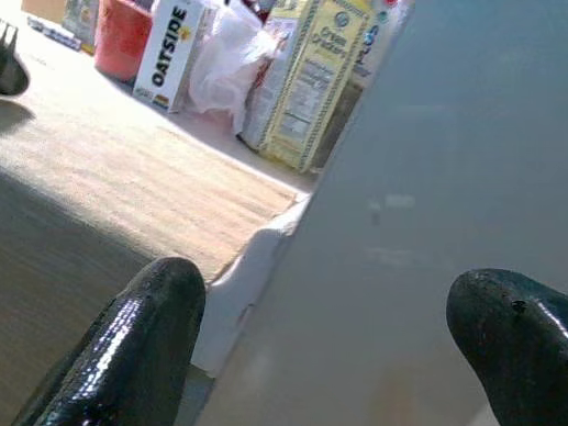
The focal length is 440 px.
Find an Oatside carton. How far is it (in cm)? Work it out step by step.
Location: (180, 21)
Edge pixels: (147, 43), (194, 59)
Apparent size = sqrt((194 - 147)^2 + (59 - 43)^2) = 50 px
Actual size: about 5.3 cm
Depth = focal length * actual size / apparent size = 440 * 5.3 / 50 = 46.6 cm
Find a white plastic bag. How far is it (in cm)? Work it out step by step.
Location: (230, 59)
Edge pixels: (200, 51), (256, 75)
Apparent size = sqrt((256 - 200)^2 + (75 - 51)^2) = 61 px
Actual size: about 6.5 cm
Depth = focal length * actual size / apparent size = 440 * 6.5 / 61 = 46.9 cm
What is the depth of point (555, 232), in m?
0.147
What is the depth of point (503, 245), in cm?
15.1
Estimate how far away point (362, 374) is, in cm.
17.6
